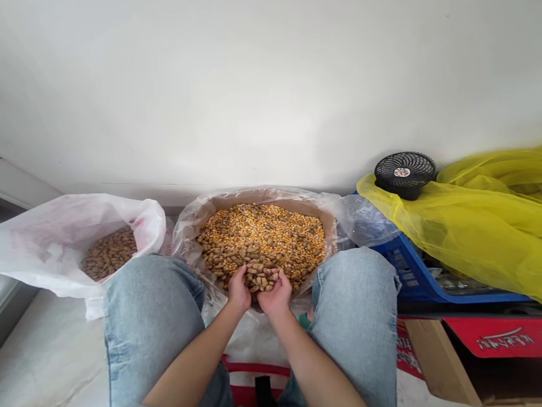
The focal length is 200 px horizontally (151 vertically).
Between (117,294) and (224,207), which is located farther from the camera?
(224,207)

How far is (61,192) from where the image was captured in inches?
27.10

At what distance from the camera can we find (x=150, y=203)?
63.0 centimetres

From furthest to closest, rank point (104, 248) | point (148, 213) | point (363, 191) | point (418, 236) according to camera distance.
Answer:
point (104, 248) → point (148, 213) → point (363, 191) → point (418, 236)

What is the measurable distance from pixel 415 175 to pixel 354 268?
0.41 m

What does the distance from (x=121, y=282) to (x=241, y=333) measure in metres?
0.55

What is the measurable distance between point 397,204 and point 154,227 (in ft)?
2.17

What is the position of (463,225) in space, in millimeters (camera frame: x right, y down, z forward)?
(464, 71, 499)

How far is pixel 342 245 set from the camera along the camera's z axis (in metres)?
0.59

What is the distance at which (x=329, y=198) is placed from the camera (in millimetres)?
619

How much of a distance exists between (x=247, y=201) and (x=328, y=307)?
501 millimetres

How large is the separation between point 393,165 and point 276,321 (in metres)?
0.59

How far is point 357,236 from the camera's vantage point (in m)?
0.55

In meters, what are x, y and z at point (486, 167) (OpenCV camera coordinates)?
(0.615, -0.139, 0.592)

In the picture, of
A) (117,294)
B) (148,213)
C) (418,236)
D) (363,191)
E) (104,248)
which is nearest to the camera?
(117,294)

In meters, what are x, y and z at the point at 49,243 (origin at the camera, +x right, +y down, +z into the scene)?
(-0.669, 0.162, 0.593)

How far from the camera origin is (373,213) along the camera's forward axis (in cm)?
56.6

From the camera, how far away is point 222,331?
1.130 feet

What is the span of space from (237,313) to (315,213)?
0.49m

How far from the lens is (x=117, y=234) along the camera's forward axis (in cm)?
79.7

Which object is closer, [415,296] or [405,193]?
[415,296]

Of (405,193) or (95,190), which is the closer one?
(405,193)

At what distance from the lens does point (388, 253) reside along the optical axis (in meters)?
0.58
